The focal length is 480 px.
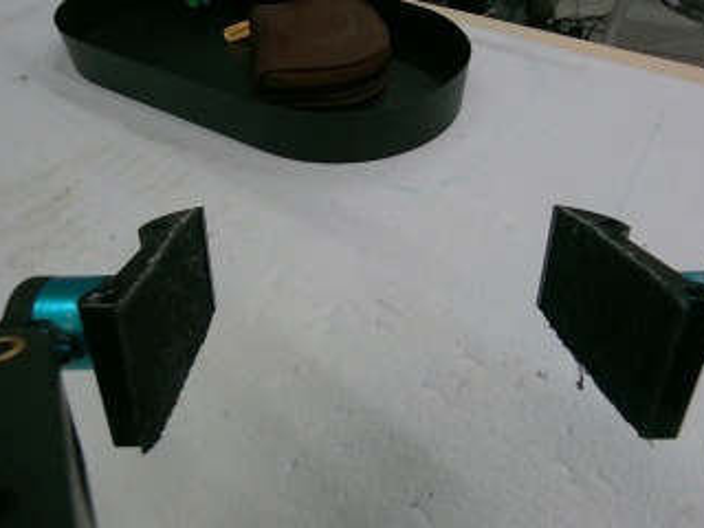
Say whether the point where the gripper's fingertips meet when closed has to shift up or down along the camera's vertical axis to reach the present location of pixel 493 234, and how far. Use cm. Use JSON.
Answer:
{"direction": "up", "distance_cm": 2.0}

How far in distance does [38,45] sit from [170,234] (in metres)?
0.370

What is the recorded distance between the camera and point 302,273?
0.656 ft

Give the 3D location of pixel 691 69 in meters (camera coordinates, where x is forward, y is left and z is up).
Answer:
(0.334, -0.234, 0.134)

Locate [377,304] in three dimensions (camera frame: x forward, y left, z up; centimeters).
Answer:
(19.0, -1.0, -1.6)

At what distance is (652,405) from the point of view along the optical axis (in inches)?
3.17

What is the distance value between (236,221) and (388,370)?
0.337 feet

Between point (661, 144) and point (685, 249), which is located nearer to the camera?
point (685, 249)

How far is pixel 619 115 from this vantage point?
28.3cm

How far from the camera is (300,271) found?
201mm

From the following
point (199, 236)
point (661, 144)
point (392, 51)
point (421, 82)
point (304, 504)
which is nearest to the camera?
point (199, 236)

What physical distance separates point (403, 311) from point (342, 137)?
10.0cm

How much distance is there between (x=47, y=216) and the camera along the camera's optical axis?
224 millimetres

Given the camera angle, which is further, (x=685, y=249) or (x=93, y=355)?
(x=685, y=249)

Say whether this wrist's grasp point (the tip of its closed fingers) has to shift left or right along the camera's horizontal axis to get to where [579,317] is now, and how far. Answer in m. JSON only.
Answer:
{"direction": "right", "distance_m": 0.042}

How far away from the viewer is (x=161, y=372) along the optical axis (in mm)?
81

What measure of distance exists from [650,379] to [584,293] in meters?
0.023

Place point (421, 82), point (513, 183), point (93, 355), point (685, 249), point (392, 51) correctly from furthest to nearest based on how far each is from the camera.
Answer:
1. point (392, 51)
2. point (421, 82)
3. point (513, 183)
4. point (685, 249)
5. point (93, 355)

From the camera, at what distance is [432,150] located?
0.260 m

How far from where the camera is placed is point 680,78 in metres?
0.318

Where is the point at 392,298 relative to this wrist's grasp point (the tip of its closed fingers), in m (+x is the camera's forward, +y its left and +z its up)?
(0.079, -0.011, -0.007)

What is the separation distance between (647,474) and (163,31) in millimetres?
403

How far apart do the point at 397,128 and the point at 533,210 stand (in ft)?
0.255

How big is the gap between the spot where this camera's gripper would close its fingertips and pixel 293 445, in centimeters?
6.9

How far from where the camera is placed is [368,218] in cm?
22.3

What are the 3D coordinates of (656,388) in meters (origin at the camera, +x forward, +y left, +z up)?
(0.080, -0.050, -0.020)

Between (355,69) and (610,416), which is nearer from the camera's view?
(610,416)
